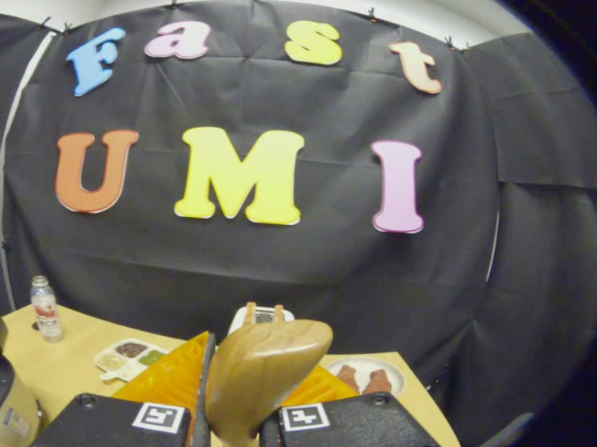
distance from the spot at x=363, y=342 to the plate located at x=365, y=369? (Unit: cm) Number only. 22.0
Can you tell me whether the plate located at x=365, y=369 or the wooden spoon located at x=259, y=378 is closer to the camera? wooden spoon
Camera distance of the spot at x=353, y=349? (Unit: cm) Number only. 75.0
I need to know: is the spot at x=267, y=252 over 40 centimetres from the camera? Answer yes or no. Yes.
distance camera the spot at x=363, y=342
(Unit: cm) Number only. 75.3
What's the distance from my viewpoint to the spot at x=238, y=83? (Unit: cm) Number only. 73.1
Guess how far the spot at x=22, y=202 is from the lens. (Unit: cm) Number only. 50.4
